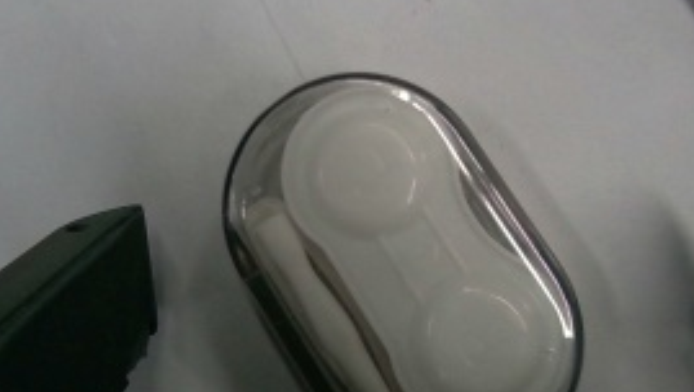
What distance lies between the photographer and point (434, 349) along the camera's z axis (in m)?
0.082

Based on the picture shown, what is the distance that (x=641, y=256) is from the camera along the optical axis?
9.8 cm

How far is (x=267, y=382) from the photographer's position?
0.330ft

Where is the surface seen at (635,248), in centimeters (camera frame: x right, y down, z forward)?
(5.2, 0.9, 9.8)

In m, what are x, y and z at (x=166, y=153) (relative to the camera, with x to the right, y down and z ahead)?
(-0.033, -0.008, 0.106)

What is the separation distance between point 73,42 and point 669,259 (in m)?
0.118

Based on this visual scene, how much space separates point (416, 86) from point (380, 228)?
0.033 meters

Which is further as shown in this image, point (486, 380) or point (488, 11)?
point (488, 11)

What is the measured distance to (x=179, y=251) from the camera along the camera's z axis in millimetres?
104

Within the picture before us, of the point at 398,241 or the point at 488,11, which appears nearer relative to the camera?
the point at 398,241

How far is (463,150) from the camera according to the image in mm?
86

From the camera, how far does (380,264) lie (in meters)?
0.084

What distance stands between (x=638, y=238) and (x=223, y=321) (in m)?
0.076

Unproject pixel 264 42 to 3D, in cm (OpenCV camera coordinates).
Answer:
(-1.5, -2.9, 10.7)

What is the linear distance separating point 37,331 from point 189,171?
0.047m

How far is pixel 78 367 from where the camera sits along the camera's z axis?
0.231 feet

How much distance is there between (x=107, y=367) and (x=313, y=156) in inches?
1.61

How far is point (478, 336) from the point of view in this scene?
0.266ft

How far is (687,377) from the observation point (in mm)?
95

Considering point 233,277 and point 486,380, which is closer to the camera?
point 486,380

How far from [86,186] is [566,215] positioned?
8.9cm
